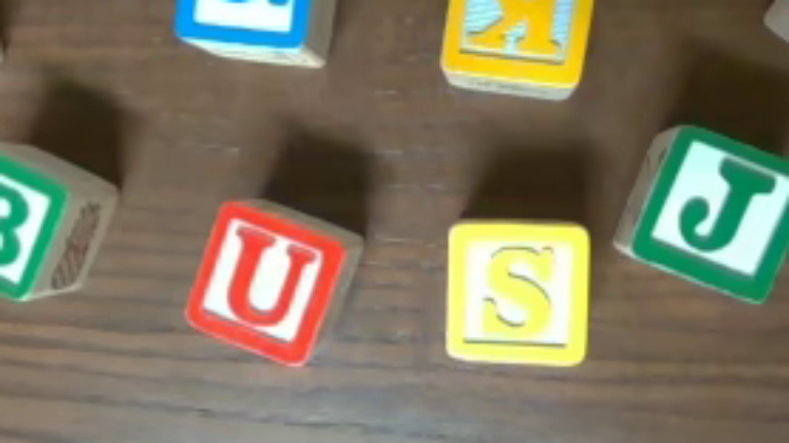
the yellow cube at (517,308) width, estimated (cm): 2.9
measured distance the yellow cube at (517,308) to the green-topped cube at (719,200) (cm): 4.7
